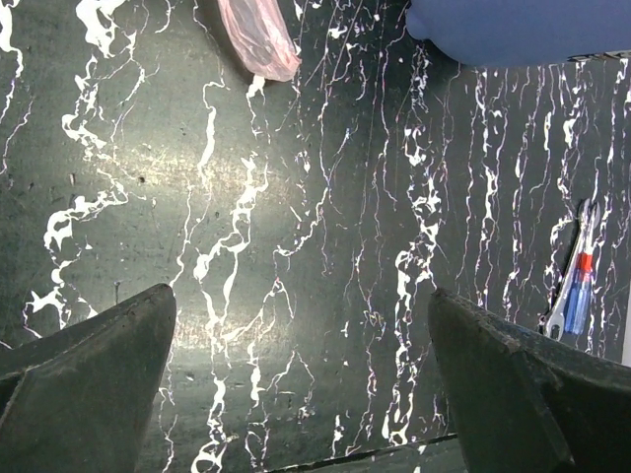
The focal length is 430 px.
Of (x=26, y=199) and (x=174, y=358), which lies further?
(x=174, y=358)

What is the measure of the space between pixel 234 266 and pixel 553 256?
479 mm

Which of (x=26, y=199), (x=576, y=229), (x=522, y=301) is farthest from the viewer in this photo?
(x=576, y=229)

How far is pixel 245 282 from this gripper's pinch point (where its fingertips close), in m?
0.23

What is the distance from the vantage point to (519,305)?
57.4 centimetres

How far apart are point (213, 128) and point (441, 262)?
29.5 centimetres

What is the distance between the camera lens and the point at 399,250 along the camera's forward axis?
45.8cm

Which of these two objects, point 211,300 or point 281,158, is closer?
point 211,300

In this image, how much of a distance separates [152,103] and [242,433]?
11.24 inches

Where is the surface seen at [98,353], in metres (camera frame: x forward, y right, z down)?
(0.092, -0.048, 0.026)

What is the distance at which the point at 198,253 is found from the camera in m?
0.34

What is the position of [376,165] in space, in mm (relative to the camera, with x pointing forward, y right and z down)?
(435, 61, -72)

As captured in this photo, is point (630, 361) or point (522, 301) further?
point (630, 361)

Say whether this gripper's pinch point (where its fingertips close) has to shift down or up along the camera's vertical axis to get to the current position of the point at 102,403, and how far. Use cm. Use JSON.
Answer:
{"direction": "down", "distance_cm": 1.8}

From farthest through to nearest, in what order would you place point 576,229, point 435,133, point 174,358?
point 576,229
point 435,133
point 174,358

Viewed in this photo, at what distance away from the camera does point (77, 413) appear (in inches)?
3.31

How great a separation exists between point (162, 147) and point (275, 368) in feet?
0.70

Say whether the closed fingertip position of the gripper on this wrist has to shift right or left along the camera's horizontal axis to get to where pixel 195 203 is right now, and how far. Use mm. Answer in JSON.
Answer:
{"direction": "left", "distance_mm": 91}

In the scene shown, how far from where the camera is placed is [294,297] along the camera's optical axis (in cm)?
39.3

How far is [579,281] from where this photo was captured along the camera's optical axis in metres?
0.64

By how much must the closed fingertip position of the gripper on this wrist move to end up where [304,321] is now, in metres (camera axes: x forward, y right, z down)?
(0.251, -0.005, 0.061)

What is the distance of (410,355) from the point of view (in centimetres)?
47.4

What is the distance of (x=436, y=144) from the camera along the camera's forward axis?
0.48 m

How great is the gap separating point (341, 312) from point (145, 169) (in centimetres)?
22.4

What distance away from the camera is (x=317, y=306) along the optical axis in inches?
16.05

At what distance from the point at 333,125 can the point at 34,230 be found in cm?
26.3

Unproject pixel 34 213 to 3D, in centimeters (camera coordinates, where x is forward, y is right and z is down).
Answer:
(28.4, -19.2, -1.6)
